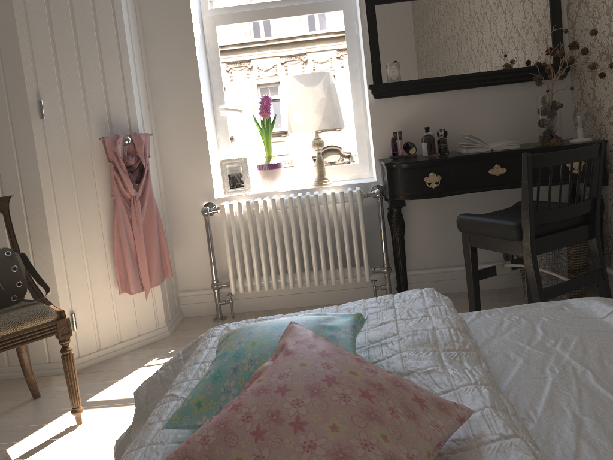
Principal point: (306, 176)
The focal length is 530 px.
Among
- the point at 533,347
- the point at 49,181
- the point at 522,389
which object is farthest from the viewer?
the point at 49,181

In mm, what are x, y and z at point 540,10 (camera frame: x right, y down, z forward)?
(1291, -915, 2909)

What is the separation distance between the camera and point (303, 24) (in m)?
3.23

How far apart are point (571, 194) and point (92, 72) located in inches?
104

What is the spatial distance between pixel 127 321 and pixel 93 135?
3.20ft

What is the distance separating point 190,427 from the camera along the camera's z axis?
3.07 feet

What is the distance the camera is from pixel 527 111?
9.74 feet

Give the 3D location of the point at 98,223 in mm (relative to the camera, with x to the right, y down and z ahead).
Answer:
(-1043, 232, 2649)

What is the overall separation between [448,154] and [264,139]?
106 centimetres

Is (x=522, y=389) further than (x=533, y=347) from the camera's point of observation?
No

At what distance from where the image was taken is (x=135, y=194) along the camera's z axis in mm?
2719

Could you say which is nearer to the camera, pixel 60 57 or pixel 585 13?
pixel 60 57

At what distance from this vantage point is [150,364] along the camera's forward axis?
2541 mm

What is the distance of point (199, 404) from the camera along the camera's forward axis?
0.95 meters

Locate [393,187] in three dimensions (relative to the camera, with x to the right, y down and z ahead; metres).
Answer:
(0.44, 0.05, 2.69)

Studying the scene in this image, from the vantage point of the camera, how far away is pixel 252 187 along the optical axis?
335cm

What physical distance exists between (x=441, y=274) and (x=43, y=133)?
2241mm

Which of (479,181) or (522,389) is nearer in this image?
(522,389)

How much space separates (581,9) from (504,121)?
683 mm

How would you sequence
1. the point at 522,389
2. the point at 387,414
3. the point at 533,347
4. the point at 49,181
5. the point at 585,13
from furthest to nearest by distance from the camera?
the point at 585,13 → the point at 49,181 → the point at 533,347 → the point at 522,389 → the point at 387,414

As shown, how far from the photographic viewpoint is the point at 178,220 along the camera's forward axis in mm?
3124

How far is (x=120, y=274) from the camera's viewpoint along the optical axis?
8.78 ft

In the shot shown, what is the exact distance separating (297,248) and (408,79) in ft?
3.74
